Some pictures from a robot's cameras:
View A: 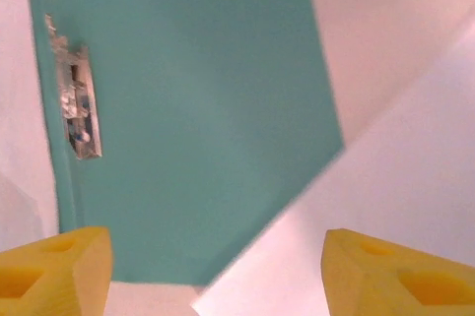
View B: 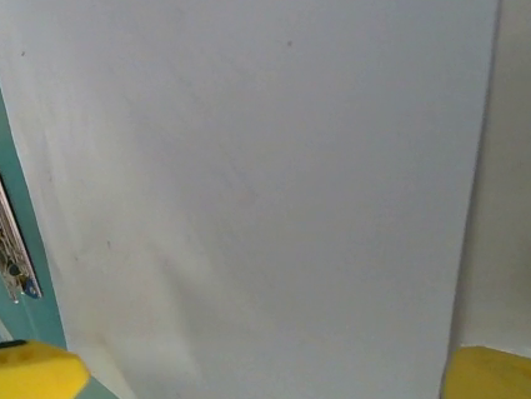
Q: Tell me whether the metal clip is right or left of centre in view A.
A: left
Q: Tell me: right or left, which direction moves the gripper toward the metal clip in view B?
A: left
